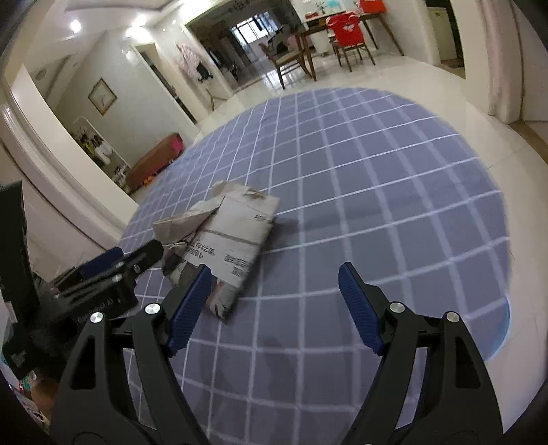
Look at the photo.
So how far away from us is point 351,227 in this picture?
Answer: Approximately 139 millimetres
So how far away from us is the newspaper @ 226,233 in this picture?
Answer: Approximately 176 millimetres
So how far away from us is point 283,91 in this picture?
Answer: Approximately 2561 millimetres
So how far away from us is point 290,287 in this picture?
Answer: Approximately 133 millimetres
